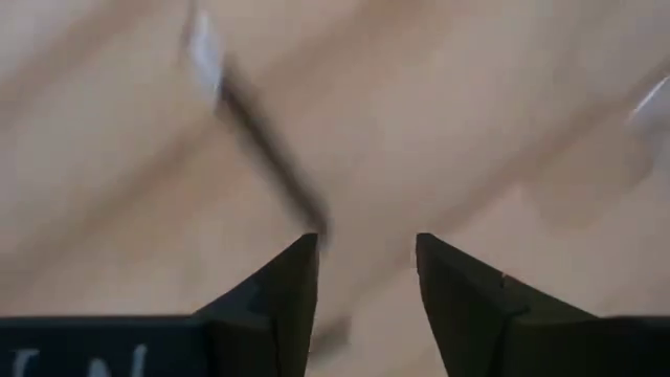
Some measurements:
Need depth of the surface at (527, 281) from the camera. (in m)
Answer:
0.211m.
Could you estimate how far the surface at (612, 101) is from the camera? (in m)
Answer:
0.208m.
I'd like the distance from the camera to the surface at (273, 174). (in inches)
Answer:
7.7in.
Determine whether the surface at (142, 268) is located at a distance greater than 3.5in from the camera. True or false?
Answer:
True.
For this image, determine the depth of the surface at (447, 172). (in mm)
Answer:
203mm.
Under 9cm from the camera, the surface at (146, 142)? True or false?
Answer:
False.
